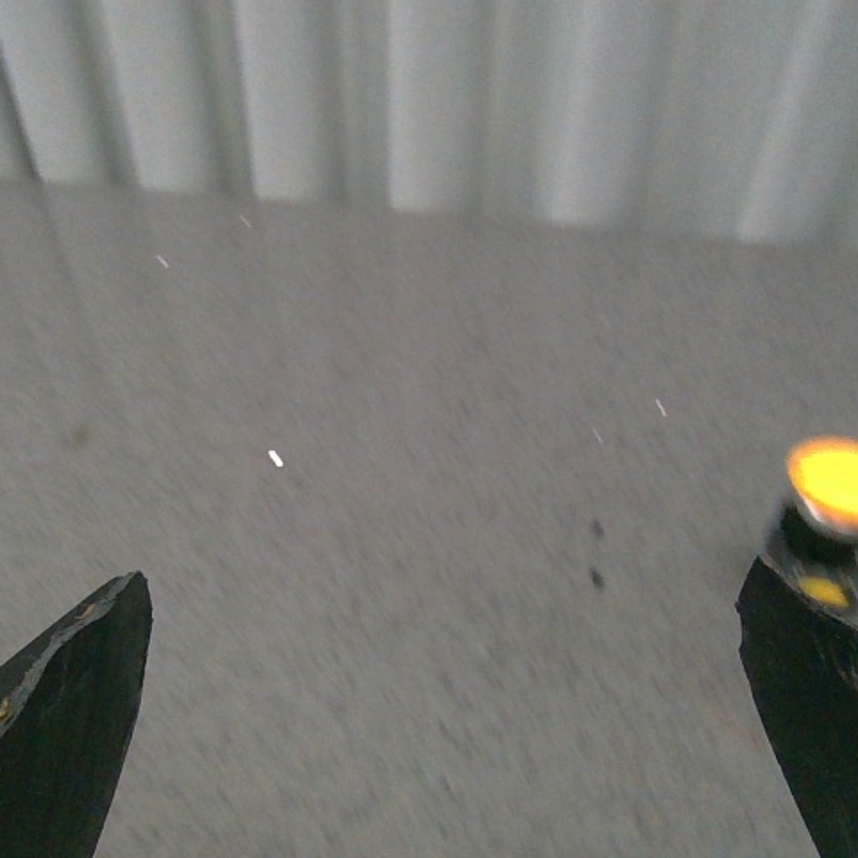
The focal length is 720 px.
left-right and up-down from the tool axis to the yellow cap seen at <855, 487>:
Right 16.1cm, then down 6.8cm.
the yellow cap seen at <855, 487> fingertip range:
21.5cm.
